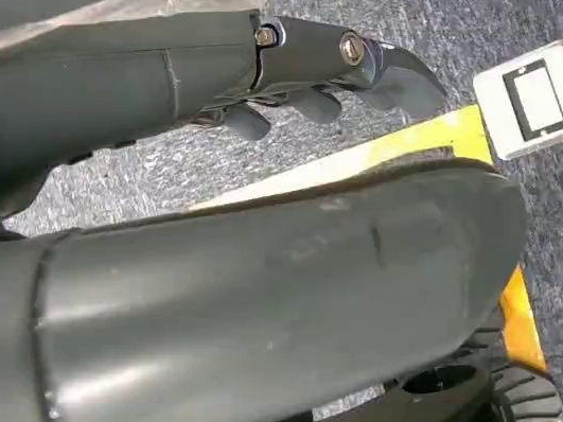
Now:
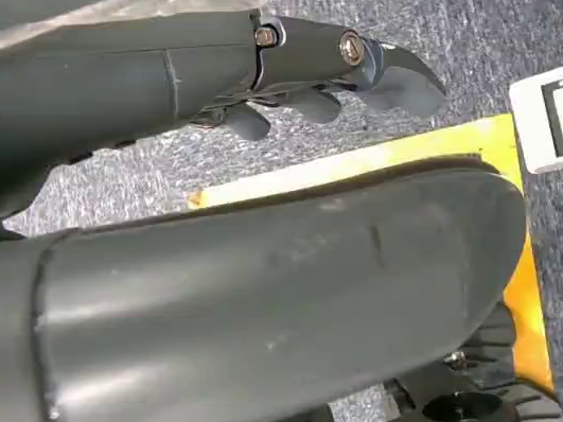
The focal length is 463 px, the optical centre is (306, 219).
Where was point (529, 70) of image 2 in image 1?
[490, 61]
